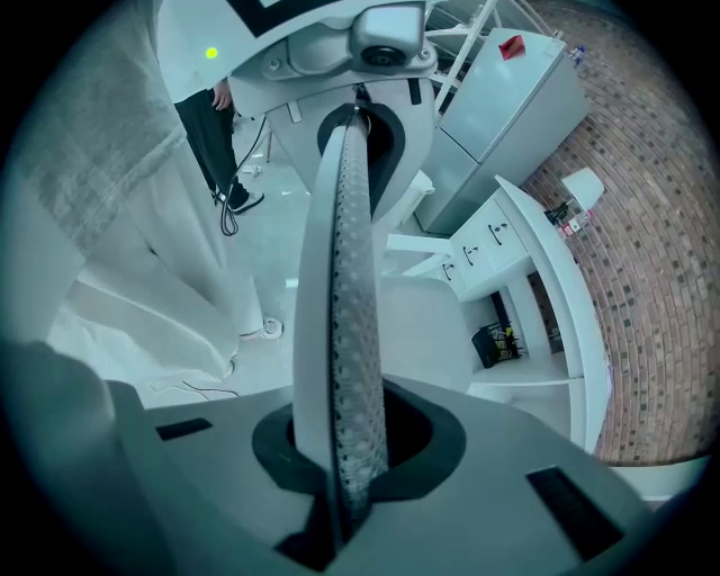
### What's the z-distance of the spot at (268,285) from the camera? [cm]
About 84.5 cm

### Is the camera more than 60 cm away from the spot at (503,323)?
Yes

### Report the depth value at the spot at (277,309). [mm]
About 812 mm

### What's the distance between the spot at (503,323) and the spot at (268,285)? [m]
About 1.699 m

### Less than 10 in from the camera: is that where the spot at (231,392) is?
No

